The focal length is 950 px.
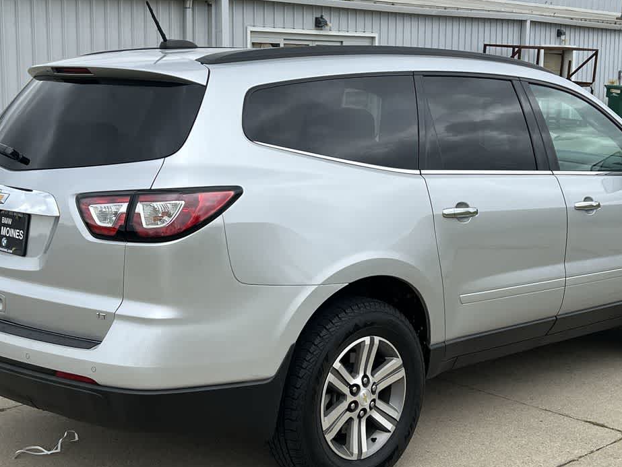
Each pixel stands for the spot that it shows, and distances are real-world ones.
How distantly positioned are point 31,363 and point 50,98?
107cm

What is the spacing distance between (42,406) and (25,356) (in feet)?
0.65

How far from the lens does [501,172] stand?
4.38 metres

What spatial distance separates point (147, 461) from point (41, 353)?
0.97 meters

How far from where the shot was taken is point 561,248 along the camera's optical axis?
4.57 m

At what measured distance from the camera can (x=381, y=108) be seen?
13.3 feet

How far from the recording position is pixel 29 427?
15.0ft

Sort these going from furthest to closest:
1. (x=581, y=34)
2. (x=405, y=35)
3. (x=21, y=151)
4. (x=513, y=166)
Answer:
(x=581, y=34)
(x=405, y=35)
(x=513, y=166)
(x=21, y=151)

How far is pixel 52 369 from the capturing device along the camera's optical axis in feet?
11.2

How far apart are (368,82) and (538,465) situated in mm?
1792

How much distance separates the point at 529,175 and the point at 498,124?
11.2 inches

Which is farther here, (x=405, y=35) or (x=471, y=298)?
(x=405, y=35)

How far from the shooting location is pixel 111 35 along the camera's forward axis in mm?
16756

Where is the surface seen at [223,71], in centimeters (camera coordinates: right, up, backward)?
(-33, 62, -363)

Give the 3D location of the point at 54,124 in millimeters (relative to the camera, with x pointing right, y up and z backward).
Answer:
(-989, 422, -3719)

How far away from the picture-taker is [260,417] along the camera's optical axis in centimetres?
347

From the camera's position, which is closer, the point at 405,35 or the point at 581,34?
the point at 405,35

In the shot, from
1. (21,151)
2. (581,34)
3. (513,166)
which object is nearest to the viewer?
(21,151)

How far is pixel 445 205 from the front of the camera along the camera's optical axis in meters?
4.04

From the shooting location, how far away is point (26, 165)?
3669mm

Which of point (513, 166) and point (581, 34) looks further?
point (581, 34)

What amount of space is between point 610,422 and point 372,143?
1856 mm

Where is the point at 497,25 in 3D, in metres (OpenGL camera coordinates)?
(4.96, 5.51, -25.12)
